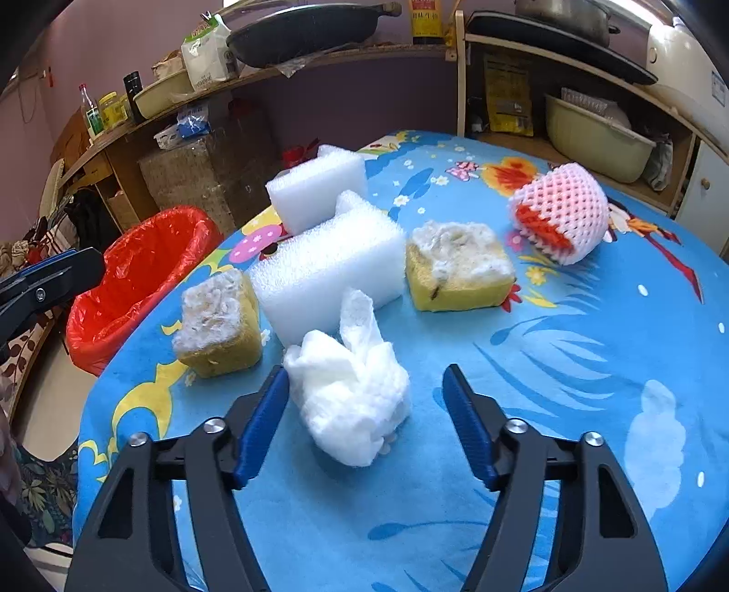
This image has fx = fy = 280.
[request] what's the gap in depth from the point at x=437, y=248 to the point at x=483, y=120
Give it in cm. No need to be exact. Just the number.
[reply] 31
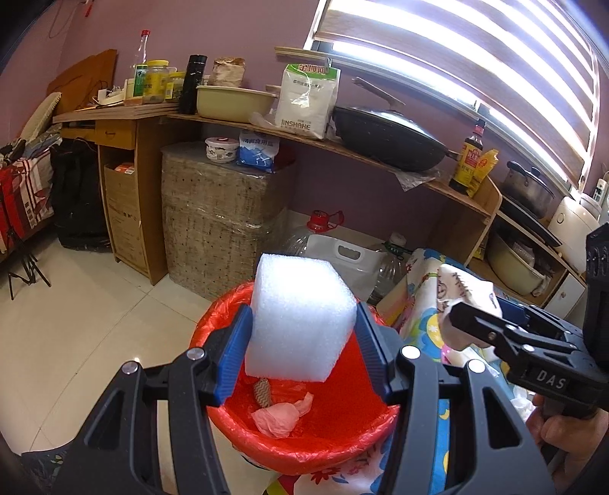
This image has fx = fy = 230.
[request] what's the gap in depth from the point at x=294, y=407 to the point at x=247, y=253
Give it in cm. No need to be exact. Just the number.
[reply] 33
